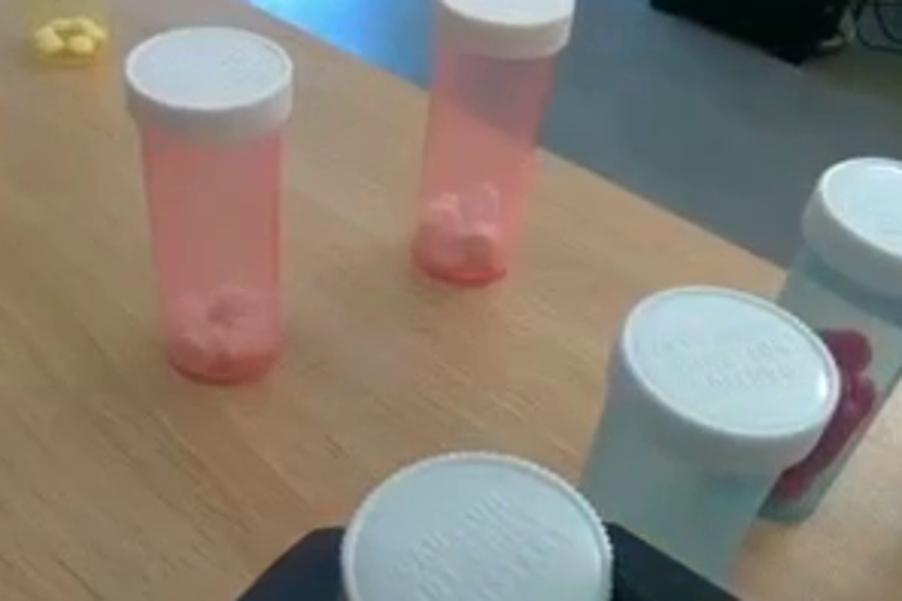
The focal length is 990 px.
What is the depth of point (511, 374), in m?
0.20
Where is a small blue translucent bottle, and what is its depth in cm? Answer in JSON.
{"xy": [472, 547], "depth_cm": 9.4}
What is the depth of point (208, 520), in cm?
17.2
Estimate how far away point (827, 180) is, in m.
0.15
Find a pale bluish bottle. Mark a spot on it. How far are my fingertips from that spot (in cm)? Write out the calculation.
Where the fingertips would meet: pixel (475, 562), depth: about 10.9 cm
Pale bluish bottle: pixel (721, 393), depth: about 11.2 cm
Forward = object depth - fingertip depth = 11.2 - 10.9 = 0.3 cm
Right of the fingertips: about 2.8 cm
Down from the fingertips: about -1.9 cm
Straight-line distance = sqrt(forward^2 + right^2 + down^2) = sqrt(0.3^2 + 2.8^2 + (-1.9)^2) = 3.4 cm
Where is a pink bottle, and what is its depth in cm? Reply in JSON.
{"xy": [505, 7], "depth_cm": 17.6}
